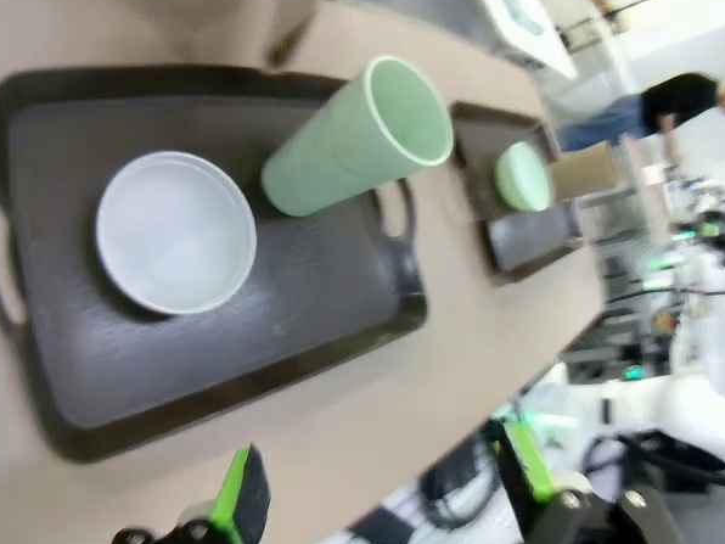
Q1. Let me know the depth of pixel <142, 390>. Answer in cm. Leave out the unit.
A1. 29.0

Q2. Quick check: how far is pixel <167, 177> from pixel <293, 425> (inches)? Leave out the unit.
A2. 9.8

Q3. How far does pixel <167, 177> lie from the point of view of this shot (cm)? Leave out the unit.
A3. 31.8

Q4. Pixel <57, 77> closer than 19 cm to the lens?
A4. No

